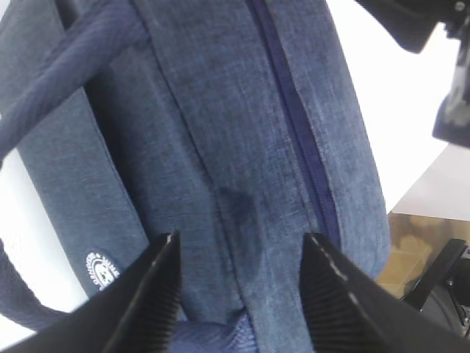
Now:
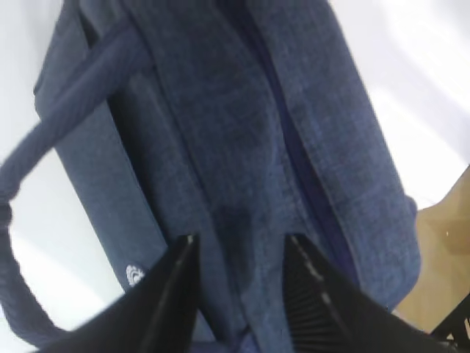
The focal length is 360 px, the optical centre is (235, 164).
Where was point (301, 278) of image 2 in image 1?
on the gripper
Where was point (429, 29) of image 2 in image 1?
[384, 65]
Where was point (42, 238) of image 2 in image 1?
out of view
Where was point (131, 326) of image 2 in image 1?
on the gripper
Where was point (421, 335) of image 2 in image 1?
on the gripper
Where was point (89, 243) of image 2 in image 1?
[27, 225]
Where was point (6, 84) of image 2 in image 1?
out of view
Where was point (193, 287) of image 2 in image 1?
on the gripper
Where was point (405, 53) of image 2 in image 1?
[361, 83]
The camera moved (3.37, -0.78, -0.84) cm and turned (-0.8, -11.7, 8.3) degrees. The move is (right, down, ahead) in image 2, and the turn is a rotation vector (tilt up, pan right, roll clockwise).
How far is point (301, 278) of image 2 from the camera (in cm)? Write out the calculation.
Same point in image 1: it moves with the camera, so can't triangulate
Depth by eye ≈ 9.3 cm
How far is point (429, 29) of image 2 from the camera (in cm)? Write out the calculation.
Same point in image 1: (384, 65)
Lens distortion: small
Corrected for the turn = (384, 65) rotated by (0.8, 11.7, -8.3) degrees = (461, 20)
Shift in x = 461 − 429 = 32 px
Pixels from centre = 461 − 235 = 226 px
Depth = (focal length × move right − pixels from centre × move ahead) / shift = (360 × 3.37 − 226 × (-0.84)) / 32 = (1213.2 − (-189.84)) / 32 = 1403.04 / 32 = 43.8 cm
